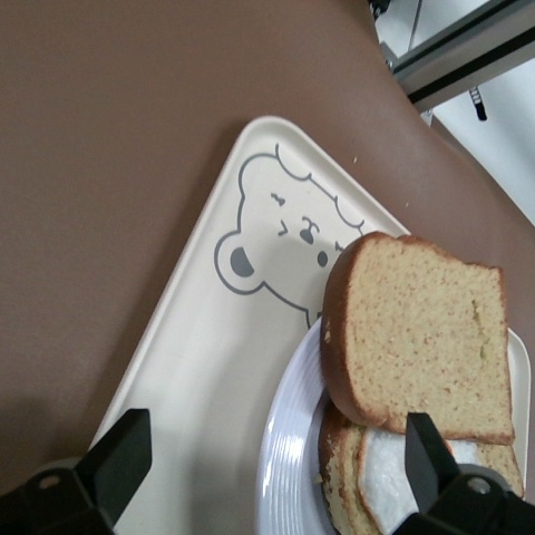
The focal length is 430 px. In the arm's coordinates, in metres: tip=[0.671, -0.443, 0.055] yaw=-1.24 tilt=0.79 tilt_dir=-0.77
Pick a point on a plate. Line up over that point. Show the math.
Plate: at (289, 498)
Where the gripper would land: (202, 424)
Error right in the image ≈ 0.032 m
Error up in the image ≈ -0.034 m
Image right, in the arm's axes = (cos(yaw), sin(yaw)) = (cos(-1.24), sin(-1.24)) = (0.325, -0.946)
Image up, in the arm's axes = (-sin(yaw), cos(yaw)) = (0.946, 0.325)
Move = error right × image right + error up × image up = 0.032 × (0.325, -0.946) + (-0.034) × (0.946, 0.325) = (-0.022, -0.041) m
New position = tip + move = (0.671, -0.443) + (-0.022, -0.041) = (0.649, -0.484) m
Length of the move = √((-0.022)² + (-0.041)²) = 0.047 m
Lined up to begin with (within 0.02 m)? 0.047 ≥ 0.02, so no
